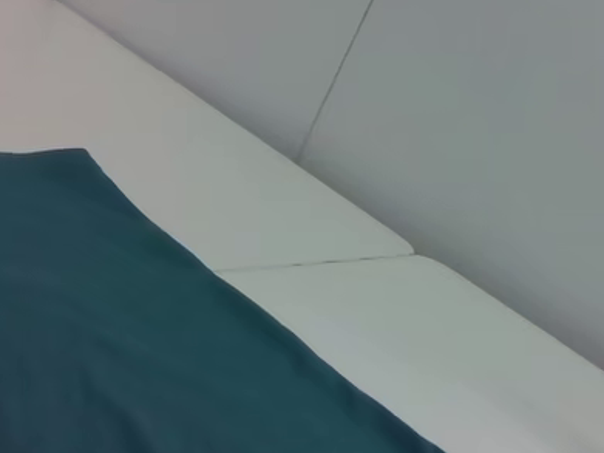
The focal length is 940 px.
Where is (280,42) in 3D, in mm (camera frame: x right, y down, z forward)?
(-23, -197, 1007)

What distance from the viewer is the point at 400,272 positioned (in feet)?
2.620

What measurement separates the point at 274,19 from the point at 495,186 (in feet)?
1.015

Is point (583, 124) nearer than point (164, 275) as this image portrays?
No

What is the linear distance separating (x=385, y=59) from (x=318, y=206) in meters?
0.177

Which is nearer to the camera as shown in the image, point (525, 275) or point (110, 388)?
point (110, 388)

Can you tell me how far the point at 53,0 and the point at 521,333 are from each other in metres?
0.698

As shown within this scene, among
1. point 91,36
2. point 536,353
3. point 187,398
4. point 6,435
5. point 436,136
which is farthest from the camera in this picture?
point 91,36

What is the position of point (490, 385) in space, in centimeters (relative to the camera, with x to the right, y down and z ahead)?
(13.2, 11.2, 65.6)

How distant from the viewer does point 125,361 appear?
0.467 meters

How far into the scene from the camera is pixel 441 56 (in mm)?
906

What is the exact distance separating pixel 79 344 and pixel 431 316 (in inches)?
13.46

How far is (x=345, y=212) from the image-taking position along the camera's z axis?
892mm

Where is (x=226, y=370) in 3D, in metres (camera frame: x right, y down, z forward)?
(-0.040, 0.077, 0.504)

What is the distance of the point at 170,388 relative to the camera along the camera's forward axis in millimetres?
460

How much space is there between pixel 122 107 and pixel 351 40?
9.65 inches

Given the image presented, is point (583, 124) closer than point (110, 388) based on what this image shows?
No

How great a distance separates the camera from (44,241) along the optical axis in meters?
0.549

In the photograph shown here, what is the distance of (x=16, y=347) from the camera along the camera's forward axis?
440mm

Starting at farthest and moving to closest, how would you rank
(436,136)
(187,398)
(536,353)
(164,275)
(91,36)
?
(91,36)
(436,136)
(536,353)
(164,275)
(187,398)

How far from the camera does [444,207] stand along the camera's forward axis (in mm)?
909

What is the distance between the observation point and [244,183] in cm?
83.6

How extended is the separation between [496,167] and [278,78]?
0.268m
